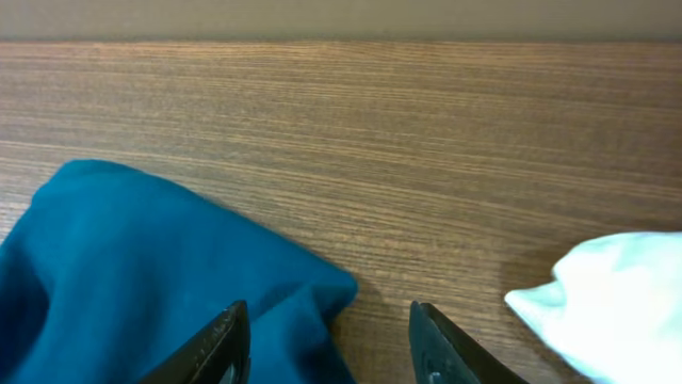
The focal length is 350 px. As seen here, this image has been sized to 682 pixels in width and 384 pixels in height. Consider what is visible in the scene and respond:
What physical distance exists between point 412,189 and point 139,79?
0.204 meters

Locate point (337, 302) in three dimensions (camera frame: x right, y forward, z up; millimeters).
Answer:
(0, 149, -48)

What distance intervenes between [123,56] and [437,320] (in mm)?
285

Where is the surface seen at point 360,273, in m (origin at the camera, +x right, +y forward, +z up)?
(0.011, 0.161, -0.038)

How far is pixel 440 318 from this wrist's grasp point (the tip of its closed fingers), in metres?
0.029

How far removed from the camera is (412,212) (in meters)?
0.173

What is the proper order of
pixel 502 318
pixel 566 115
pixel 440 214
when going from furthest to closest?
pixel 566 115, pixel 440 214, pixel 502 318

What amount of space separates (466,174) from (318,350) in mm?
112

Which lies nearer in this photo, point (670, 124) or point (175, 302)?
point (175, 302)

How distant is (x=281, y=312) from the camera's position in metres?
0.138

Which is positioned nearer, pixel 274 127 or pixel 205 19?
pixel 274 127

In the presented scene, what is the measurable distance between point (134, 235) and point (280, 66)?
0.138 m

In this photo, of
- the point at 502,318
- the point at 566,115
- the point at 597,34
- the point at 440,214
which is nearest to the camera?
the point at 502,318

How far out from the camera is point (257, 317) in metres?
0.145

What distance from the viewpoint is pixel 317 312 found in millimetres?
140

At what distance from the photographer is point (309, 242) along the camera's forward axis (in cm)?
17.1

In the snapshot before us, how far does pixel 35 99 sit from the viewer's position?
0.794 feet

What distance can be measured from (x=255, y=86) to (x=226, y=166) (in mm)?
62

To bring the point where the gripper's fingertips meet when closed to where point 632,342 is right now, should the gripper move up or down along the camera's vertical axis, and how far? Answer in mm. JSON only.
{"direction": "down", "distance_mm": 18}

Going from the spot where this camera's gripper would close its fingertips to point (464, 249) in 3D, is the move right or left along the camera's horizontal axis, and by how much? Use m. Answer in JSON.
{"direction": "right", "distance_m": 0.060}

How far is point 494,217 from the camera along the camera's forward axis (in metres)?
0.167

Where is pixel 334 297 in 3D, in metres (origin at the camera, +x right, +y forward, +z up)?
(-0.001, 0.148, -0.045)

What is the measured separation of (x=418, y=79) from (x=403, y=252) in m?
0.112

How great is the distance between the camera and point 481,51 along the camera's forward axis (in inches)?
8.65

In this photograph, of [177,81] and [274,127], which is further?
[177,81]

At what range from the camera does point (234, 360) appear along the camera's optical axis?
79mm

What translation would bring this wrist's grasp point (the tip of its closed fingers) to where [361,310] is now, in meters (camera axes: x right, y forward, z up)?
(0.011, 0.058, -0.018)
